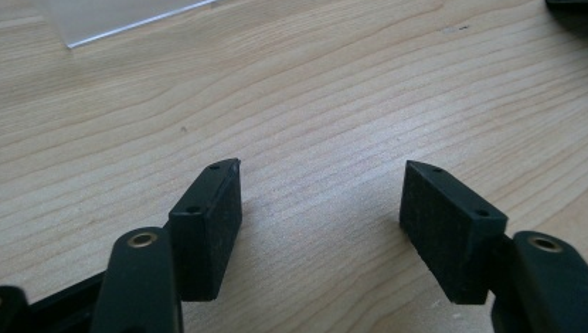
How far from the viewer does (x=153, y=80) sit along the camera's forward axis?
0.142 metres

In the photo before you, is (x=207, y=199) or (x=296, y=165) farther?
(x=296, y=165)

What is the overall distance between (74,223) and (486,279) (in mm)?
126

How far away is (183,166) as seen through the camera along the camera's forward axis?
0.119 metres

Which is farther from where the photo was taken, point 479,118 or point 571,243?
point 479,118

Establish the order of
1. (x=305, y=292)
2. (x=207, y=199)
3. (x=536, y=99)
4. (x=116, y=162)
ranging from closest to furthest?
(x=207, y=199) < (x=305, y=292) < (x=116, y=162) < (x=536, y=99)

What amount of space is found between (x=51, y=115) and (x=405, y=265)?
6.05 inches

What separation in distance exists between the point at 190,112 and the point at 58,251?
6.9 cm

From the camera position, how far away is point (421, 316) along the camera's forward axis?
0.094m

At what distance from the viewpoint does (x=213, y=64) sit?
147 mm

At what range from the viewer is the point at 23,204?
0.110 meters

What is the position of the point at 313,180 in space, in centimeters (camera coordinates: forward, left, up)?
(11.7, -0.8, -0.5)

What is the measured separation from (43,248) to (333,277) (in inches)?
3.84

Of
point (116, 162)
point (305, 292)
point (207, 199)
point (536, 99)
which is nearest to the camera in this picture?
point (207, 199)

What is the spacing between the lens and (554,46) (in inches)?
6.29

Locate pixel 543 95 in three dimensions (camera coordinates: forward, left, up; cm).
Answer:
(14.2, -11.6, 3.3)

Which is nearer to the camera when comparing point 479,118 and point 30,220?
point 30,220

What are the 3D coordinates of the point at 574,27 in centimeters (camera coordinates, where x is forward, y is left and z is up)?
(16.8, -15.3, 7.6)

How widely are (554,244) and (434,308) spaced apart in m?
0.045

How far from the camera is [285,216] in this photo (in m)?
0.110

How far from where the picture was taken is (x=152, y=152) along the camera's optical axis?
0.122m

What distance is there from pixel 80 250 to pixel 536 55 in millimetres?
219

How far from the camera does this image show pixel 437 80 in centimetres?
14.6
